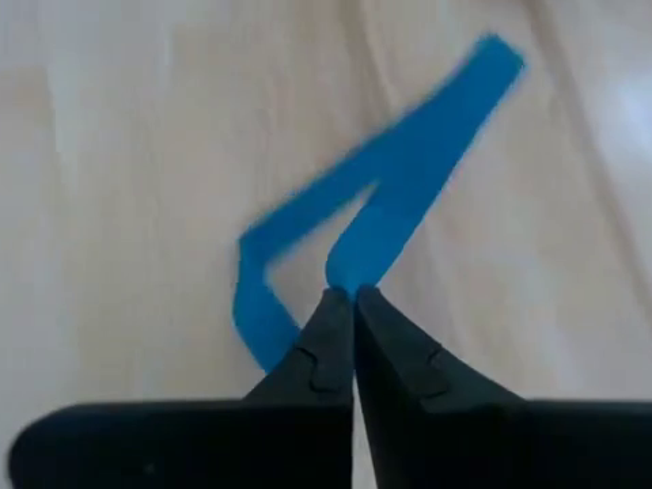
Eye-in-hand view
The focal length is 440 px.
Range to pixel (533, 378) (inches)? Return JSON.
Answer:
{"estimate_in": 6.8}
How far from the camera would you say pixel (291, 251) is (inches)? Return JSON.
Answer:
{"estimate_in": 6.2}
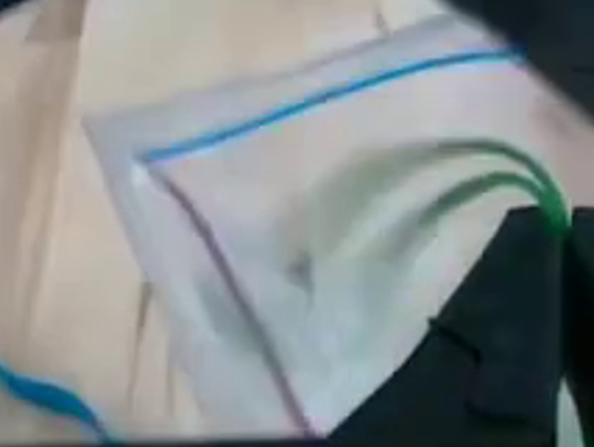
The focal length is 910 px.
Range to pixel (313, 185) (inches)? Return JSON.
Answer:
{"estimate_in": 13.2}
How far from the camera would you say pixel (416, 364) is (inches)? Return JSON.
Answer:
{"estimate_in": 2.7}
